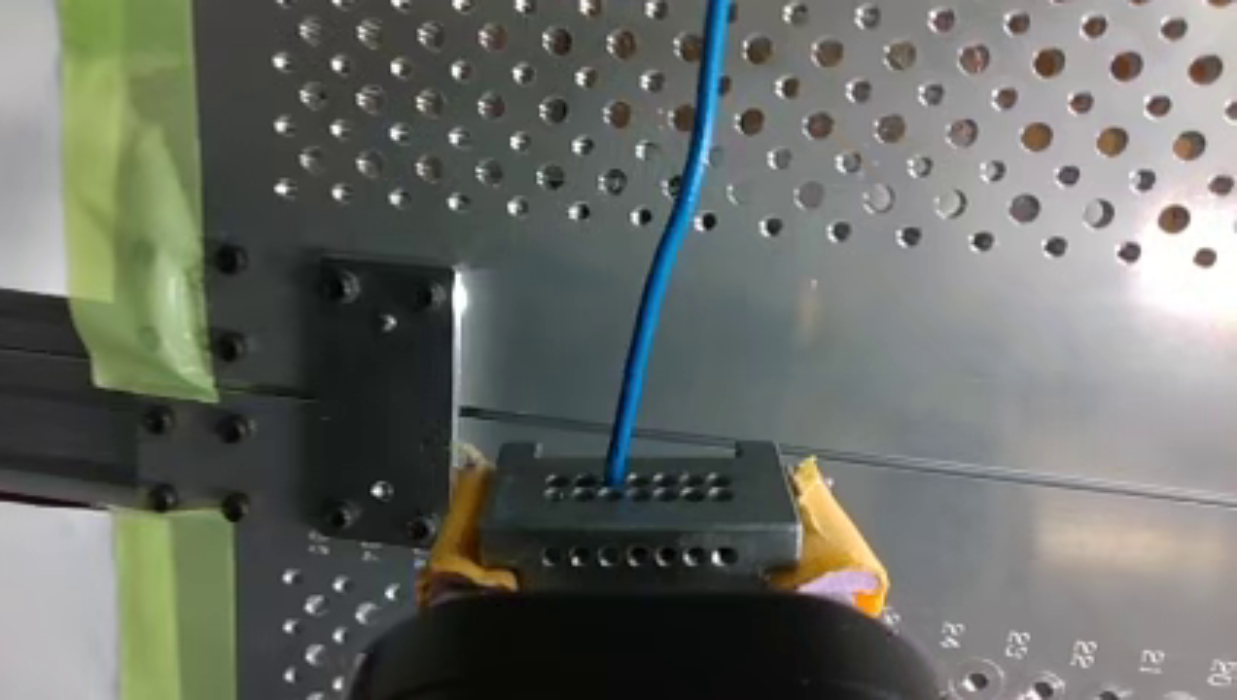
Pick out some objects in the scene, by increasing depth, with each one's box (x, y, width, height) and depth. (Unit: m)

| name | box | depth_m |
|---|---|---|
| perforated metal plate | [198, 0, 1039, 700] | 0.258 |
| black metal bracket | [306, 257, 152, 288] | 0.292 |
| green tape | [58, 0, 158, 402] | 0.297 |
| perforated metal plate | [236, 519, 184, 181] | 0.326 |
| green tape | [114, 510, 122, 190] | 0.333 |

